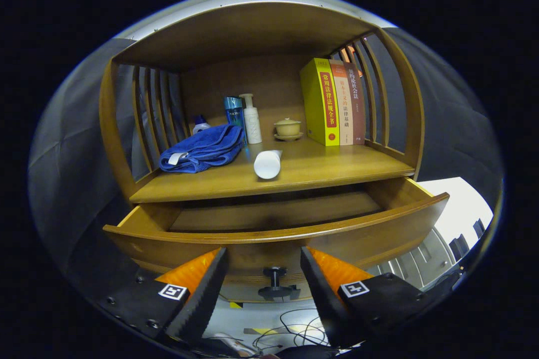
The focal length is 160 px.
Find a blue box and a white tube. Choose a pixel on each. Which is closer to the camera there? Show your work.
Blue box: pixel (234, 112), depth ≈ 46.3 cm
White tube: pixel (268, 163), depth ≈ 22.5 cm
Depths: 22.5 < 46.3
Answer: white tube
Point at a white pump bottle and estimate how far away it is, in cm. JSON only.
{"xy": [252, 119], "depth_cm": 49.6}
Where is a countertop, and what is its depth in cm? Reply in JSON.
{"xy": [330, 169], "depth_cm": 24.9}
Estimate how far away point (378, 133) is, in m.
0.334
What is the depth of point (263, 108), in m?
0.514
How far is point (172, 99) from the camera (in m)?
0.420
